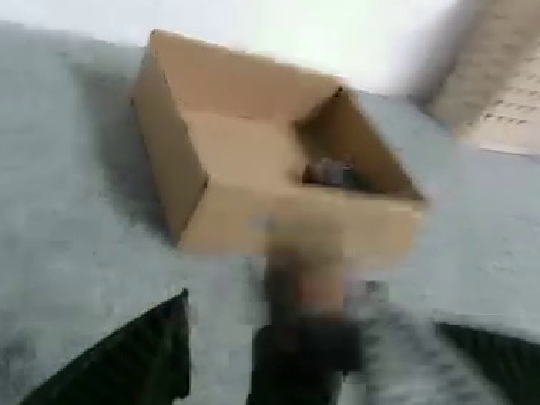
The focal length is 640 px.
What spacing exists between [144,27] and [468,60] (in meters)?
0.312

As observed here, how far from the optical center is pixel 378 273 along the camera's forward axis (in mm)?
385

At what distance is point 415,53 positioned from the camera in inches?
26.03

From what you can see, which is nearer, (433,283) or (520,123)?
(433,283)

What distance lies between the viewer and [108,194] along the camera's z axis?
33.6 centimetres

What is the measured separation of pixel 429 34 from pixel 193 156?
0.412 m

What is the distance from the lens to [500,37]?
1.987 feet

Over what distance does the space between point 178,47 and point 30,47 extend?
98 mm

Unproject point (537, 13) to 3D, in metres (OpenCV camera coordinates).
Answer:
(0.234, -0.166, 0.585)

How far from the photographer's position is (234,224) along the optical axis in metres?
0.336

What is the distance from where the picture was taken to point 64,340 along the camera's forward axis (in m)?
0.253

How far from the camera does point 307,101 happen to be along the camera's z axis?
48.1cm

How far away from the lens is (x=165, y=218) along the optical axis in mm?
339

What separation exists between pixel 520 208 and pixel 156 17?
33.4 cm

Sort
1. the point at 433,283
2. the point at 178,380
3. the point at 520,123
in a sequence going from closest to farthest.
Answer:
1. the point at 178,380
2. the point at 433,283
3. the point at 520,123

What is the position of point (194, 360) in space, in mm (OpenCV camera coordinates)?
(-32, 68, 274)

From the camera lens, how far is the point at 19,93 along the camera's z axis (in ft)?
1.226

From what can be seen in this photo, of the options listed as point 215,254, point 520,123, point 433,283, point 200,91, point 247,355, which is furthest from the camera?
point 520,123

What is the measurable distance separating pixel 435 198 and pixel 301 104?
4.87 inches

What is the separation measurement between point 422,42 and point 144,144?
0.374 m

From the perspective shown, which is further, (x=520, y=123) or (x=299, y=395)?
(x=520, y=123)

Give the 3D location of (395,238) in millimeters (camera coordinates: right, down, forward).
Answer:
(76, 22, 397)

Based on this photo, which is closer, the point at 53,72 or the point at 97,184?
the point at 97,184
